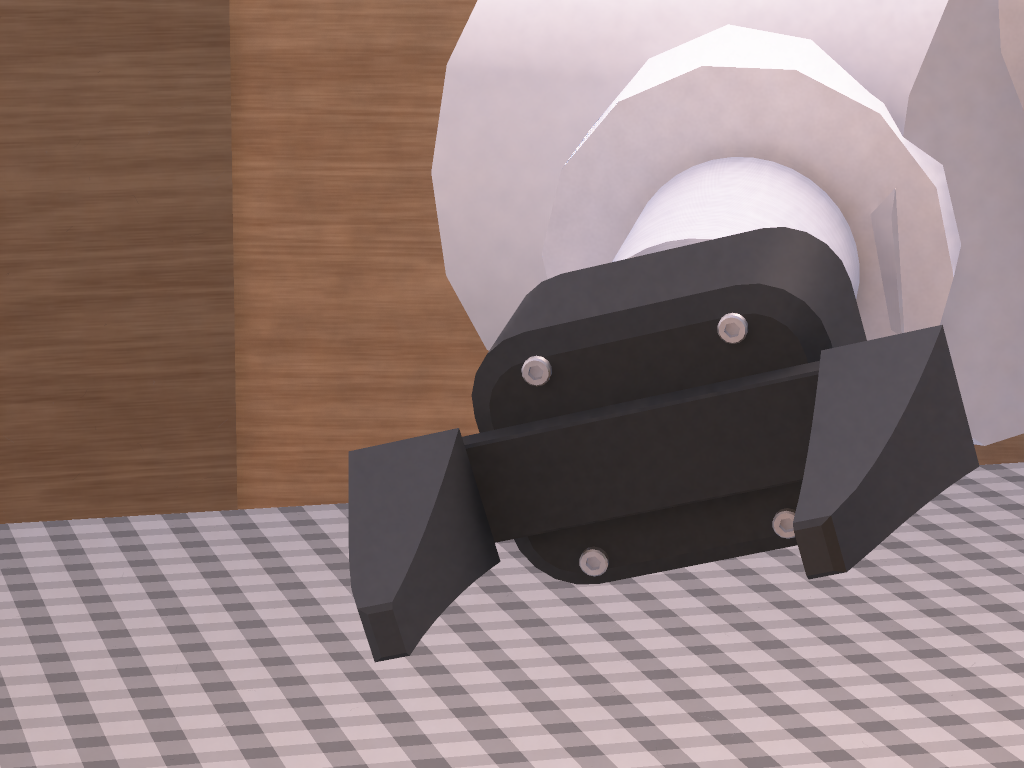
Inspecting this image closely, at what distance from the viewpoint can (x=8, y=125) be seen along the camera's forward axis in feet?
10.723

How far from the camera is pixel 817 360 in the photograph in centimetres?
48.5

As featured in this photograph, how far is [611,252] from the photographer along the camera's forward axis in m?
0.593

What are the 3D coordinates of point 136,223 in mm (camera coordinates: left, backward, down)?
(421, -3326, -180)

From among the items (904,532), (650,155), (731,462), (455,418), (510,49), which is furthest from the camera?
(455,418)

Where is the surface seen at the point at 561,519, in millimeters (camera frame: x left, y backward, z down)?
(-8, -496, 23)

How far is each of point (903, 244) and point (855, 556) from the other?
0.160 m

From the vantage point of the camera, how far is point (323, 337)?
3.391m

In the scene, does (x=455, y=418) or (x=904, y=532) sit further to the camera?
(x=455, y=418)

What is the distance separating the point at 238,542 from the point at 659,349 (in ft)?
2.957

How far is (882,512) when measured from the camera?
0.439 m

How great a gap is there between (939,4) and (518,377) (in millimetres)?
143

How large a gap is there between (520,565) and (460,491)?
848mm

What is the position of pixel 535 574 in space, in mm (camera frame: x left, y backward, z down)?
(-10, -1317, 84)

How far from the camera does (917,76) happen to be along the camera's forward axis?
1.897 ft

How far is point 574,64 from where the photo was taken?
0.626m

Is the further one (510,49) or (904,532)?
(904,532)

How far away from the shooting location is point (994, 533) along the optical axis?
139.4cm

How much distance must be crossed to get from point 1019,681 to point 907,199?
24.08 inches

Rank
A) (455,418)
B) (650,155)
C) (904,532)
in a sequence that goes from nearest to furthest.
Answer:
1. (650,155)
2. (904,532)
3. (455,418)

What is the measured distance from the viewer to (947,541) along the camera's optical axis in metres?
1.378

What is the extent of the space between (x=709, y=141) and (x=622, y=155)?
0.018 meters

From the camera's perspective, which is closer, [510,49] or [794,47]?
[794,47]
